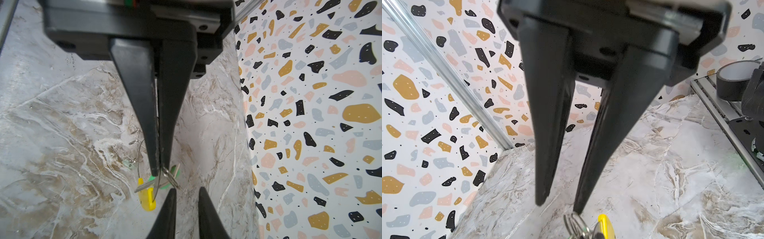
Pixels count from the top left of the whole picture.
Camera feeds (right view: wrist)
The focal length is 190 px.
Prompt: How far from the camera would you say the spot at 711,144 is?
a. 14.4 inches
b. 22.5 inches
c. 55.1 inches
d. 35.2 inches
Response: a

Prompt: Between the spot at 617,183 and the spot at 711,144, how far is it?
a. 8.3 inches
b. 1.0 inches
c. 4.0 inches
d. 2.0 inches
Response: a

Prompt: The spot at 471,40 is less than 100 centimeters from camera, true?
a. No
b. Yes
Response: b

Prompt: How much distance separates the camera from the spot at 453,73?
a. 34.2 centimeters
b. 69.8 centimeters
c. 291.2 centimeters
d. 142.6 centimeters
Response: b

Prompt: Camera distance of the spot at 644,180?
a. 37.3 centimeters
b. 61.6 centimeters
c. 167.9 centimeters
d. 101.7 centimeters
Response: a

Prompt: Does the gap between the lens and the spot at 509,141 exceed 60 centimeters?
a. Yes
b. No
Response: a

